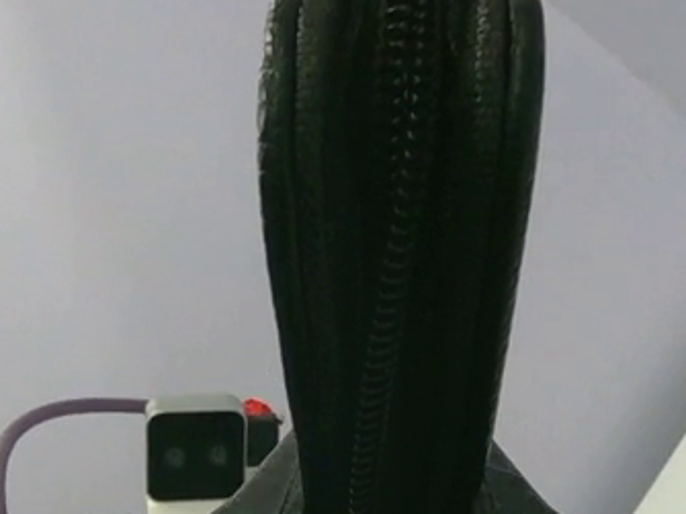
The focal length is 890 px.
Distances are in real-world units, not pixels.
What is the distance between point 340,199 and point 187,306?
736mm

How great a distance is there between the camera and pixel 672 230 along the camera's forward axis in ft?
3.02

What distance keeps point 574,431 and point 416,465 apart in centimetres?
80.6

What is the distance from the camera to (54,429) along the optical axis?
2.560 ft

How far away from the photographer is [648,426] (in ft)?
2.88

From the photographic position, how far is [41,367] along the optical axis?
789 mm

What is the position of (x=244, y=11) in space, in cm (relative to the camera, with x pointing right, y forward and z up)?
(-9.0, 87.3, 22.9)

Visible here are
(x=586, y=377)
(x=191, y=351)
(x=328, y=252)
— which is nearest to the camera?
(x=328, y=252)

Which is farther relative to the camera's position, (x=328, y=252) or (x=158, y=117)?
(x=158, y=117)

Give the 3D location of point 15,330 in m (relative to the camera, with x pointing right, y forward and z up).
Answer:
(-0.282, 0.790, -0.066)

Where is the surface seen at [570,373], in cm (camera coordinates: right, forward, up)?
(23.0, 87.3, -11.8)

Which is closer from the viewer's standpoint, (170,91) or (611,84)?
(170,91)

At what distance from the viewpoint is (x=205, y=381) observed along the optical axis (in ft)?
2.66

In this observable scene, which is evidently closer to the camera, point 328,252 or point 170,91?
point 328,252

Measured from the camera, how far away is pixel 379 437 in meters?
0.10

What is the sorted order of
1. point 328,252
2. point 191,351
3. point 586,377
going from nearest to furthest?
point 328,252 → point 191,351 → point 586,377

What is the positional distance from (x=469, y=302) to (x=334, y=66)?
29 mm

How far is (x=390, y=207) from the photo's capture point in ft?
0.32

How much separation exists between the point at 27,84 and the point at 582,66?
54.0cm

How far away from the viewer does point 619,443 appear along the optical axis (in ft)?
2.86

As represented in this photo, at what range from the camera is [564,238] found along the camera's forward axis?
2.936 feet

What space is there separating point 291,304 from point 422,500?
0.094 feet

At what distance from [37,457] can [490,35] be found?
2.493 ft
